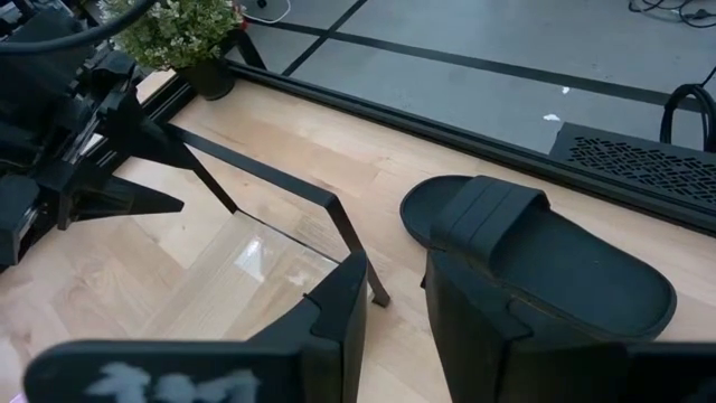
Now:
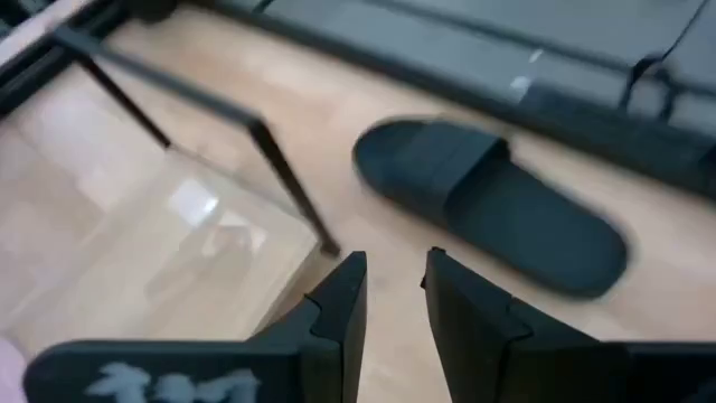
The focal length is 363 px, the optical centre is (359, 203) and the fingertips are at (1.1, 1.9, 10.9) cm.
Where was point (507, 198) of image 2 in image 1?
[550, 249]
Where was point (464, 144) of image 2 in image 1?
[507, 196]
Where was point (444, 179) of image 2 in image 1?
[489, 231]
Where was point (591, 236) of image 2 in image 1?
[634, 282]
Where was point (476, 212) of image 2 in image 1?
[521, 261]
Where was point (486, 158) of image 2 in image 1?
[528, 210]
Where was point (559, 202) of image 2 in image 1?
[601, 251]
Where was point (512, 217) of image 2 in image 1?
[557, 266]
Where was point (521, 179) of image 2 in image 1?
[563, 230]
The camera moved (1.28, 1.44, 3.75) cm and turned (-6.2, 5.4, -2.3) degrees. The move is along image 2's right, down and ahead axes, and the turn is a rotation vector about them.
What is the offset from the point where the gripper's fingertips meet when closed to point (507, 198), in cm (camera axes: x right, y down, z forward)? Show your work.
Same point in image 1: (550, 249)
Lens distortion: small
Corrected for the turn = (550, 249) rotated by (6.2, -5.4, 2.3) degrees = (506, 215)
Disparity in y = 215 - 198 = 17 px
Pixels from centre = 215 - 203 = 12 px
Depth = (focal length * move down - pixels from centre * move ahead) / disparity = (363 * 1.44 - 12 * 3.75) / 17 = (522.72 - 45) / 17 = 477.72 / 17 = 28.1 cm
Right of the camera = (x - centre x) * depth / focal length = (507 - 359) * 28.1 / 363 = 11.5 cm
Down from the camera = (y - centre y) * depth / focal length = (198 - 203) * 28.1 / 363 = -0.4 cm
From the fingertips = (right, down, depth) - fingertips = (11.5, -0.4, 28.1) - (1.1, 1.9, 10.9) = (10.4, -2.3, 17.2) cm
Between the fingers? no
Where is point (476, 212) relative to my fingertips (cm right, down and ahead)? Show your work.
Same point in image 1: (521, 261)
Lens distortion: small, but there's too little parallax to triangulate reliably
Depth: about 28.5 cm
Right of the camera = (x - centre x) * depth / focal length = (476 - 359) * 28.5 / 363 = 9.2 cm
Down from the camera = (y - centre y) * depth / focal length = (212 - 203) * 28.5 / 363 = 0.7 cm
From the fingertips = (right, down, depth) - fingertips = (9.2, 0.7, 28.5) - (1.1, 1.9, 10.9) = (8.1, -1.2, 17.6) cm
Between the fingers? no
